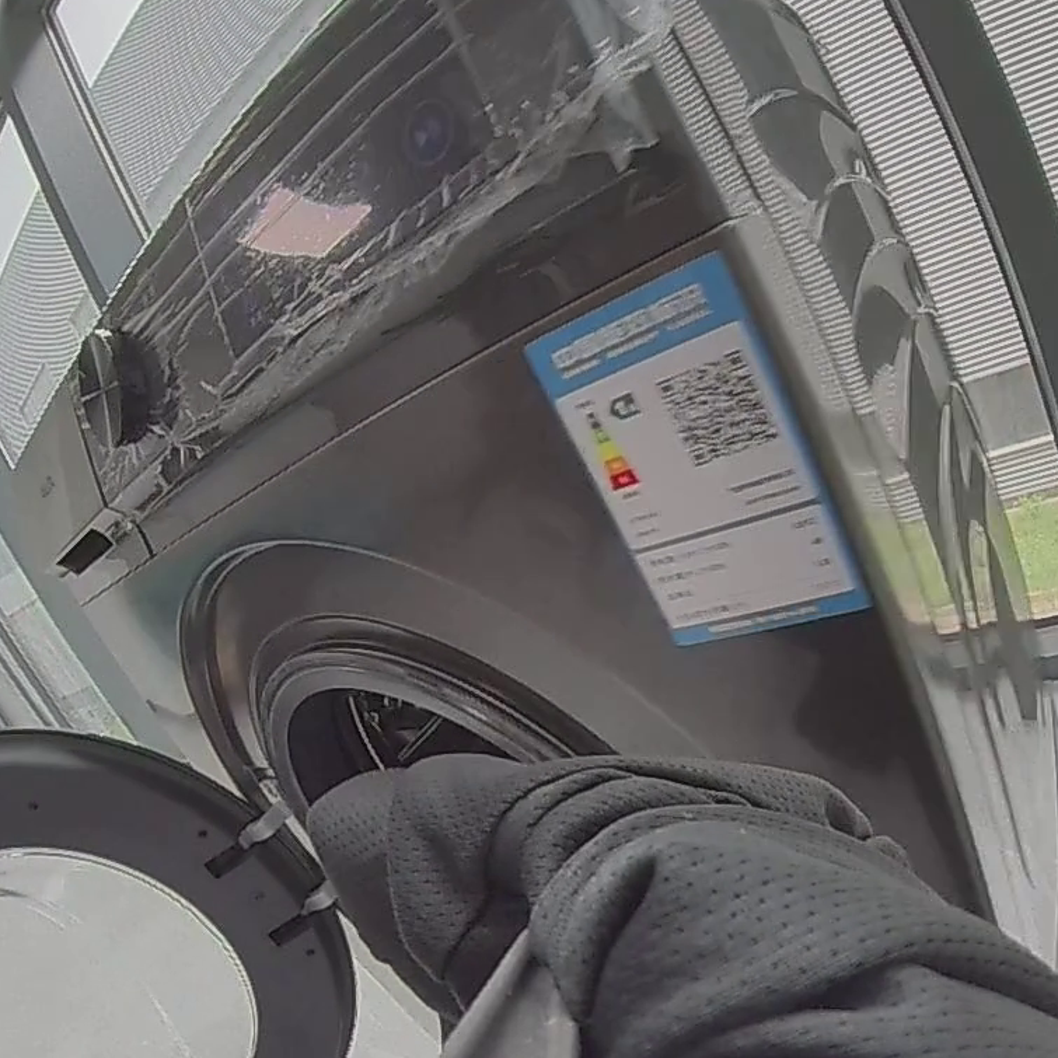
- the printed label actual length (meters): 0.106
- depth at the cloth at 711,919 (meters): 0.071
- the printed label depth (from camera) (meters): 0.197
